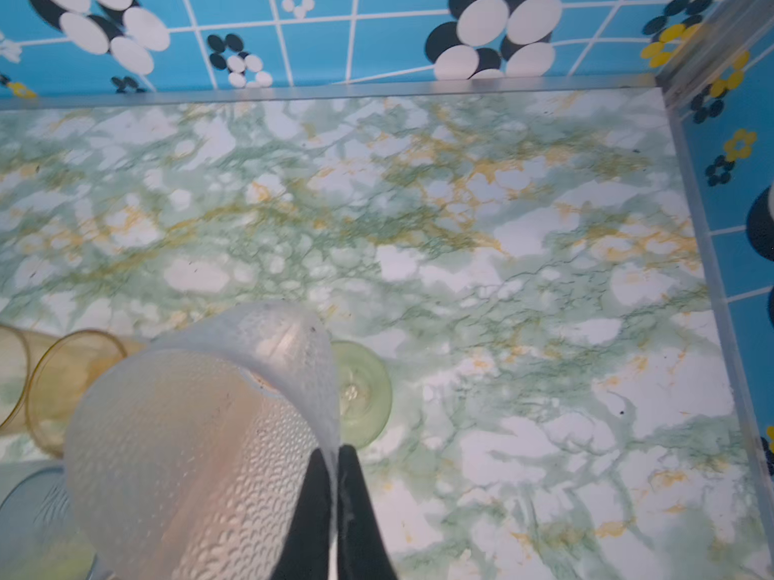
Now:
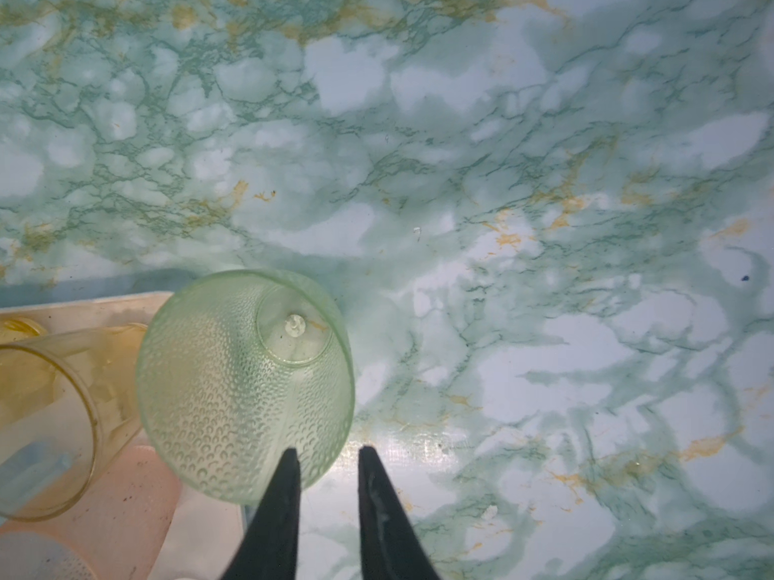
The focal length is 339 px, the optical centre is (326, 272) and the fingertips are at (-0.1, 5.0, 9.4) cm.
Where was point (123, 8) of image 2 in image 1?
[290, 215]
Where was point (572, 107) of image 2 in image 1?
[515, 299]
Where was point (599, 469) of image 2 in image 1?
[541, 533]
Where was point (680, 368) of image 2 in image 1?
[589, 466]
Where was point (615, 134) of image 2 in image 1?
[538, 316]
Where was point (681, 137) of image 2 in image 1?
[574, 324]
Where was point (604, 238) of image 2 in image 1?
[535, 373]
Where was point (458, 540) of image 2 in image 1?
[442, 574]
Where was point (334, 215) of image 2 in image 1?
[382, 332]
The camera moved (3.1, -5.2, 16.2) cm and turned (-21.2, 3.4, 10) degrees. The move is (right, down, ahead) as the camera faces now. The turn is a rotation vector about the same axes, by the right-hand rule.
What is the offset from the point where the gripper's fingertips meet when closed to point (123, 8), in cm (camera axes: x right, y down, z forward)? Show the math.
Match in image 1: (290, 215)
Lens distortion: small
With the camera's turn undone = (290, 215) rotated by (21.2, -3.4, -10) degrees = (240, 81)
Parallax in x = 240 − 123 = 117 px
Pixels from centre = 240 − 326 = -86 px
Depth = (focal length × move right − pixels from centre × move ahead) ÷ parallax = (339 × 3.1 − (-86) × 16.2) ÷ 117 = (1050.9 − (-1393.2)) ÷ 117 = 2444.1 ÷ 117 = 20.9 cm
Right of the camera ≈ -12.7 cm
Down from the camera ≈ -15.3 cm
Offset = (right, down, depth) − fingertips = (-12.7, -15.3, 20.9) − (-0.1, 5.0, 9.4) = (-12.6, -20.3, 11.5) cm
Between the fingers? no
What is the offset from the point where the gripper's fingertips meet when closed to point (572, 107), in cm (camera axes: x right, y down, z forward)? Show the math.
Match in image 1: (515, 299)
Lens distortion: small
With the camera's turn undone = (515, 299) rotated by (21.2, -3.4, -10) degrees = (490, 139)
Parallax in x = 490 − 572 = -82 px
Pixels from centre = 490 − 326 = 164 px
Depth = (focal length × move right − pixels from centre × move ahead) ÷ parallax = (339 × 3.1 − 164 × 16.2) ÷ (-82) = (1050.9 − 2656.8) ÷ (-82) = -1605.9 ÷ (-82) = 19.6 cm
Right of the camera ≈ 14.1 cm
Down from the camera ≈ -8.9 cm
Offset = (right, down, depth) − fingertips = (14.1, -8.9, 19.6) − (-0.1, 5.0, 9.4) = (14.2, -13.9, 10.2) cm
Between the fingers? no
